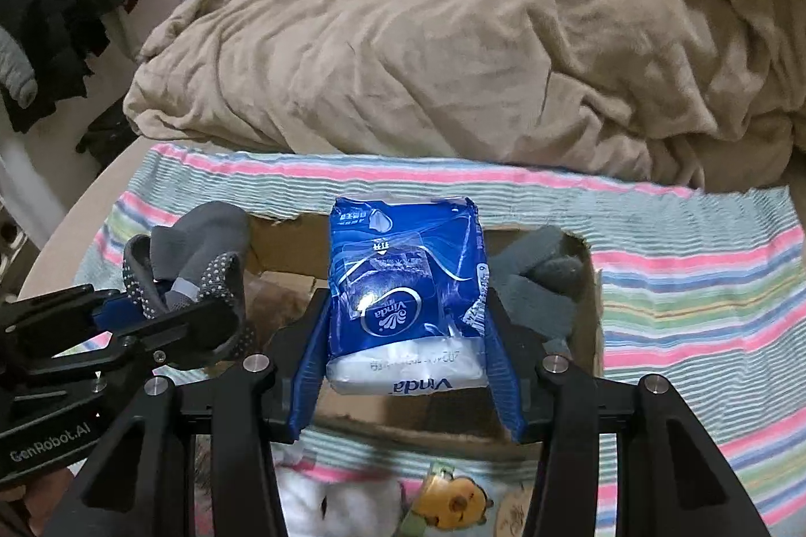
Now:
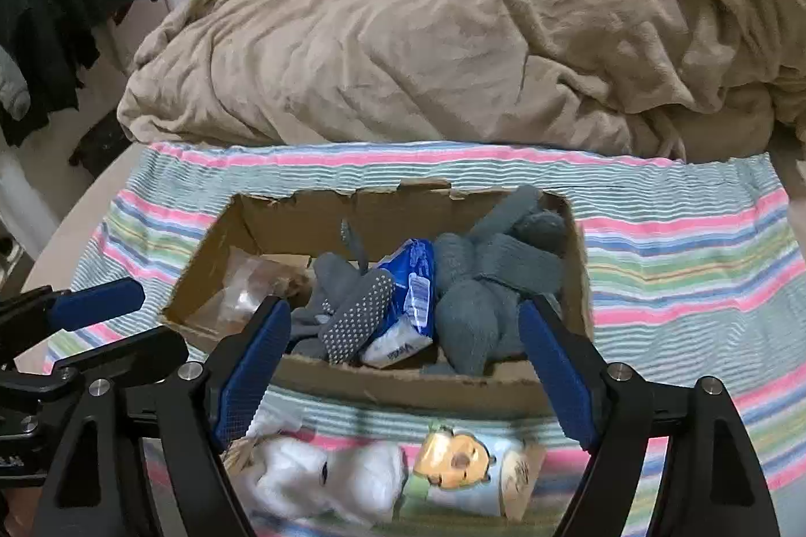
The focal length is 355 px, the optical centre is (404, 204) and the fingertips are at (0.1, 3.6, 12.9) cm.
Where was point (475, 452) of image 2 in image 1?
[473, 495]
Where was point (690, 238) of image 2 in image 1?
[704, 276]
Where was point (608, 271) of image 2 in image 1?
[620, 310]
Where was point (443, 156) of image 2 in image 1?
[456, 176]
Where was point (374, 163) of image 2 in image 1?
[384, 179]
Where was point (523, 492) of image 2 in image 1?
[517, 533]
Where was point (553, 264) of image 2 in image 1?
[567, 308]
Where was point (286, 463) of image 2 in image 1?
[286, 495]
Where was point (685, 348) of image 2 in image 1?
[690, 391]
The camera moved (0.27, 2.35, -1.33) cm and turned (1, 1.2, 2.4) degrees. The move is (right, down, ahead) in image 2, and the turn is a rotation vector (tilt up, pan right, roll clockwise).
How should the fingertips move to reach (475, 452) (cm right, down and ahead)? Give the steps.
Same point in image 1: (473, 495)
Lens distortion: too large to triangulate
Depth ≈ 14.3 cm
Right of the camera ≈ 3.5 cm
Down from the camera ≈ 12.4 cm
Offset = (right, down, depth) − fingertips = (3.5, 12.4, 14.3) − (0.1, 3.6, 12.9) = (3.4, 8.8, 1.4) cm
Between the fingers? no
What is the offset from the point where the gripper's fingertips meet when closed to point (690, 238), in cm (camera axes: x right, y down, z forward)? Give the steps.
Same point in image 1: (704, 276)
Lens distortion: too large to triangulate
Depth ≈ 23.2 cm
Right of the camera ≈ 24.8 cm
Down from the camera ≈ 3.0 cm
Offset = (right, down, depth) − fingertips = (24.8, 3.0, 23.2) − (0.1, 3.6, 12.9) = (24.7, -0.6, 10.3) cm
Between the fingers? no
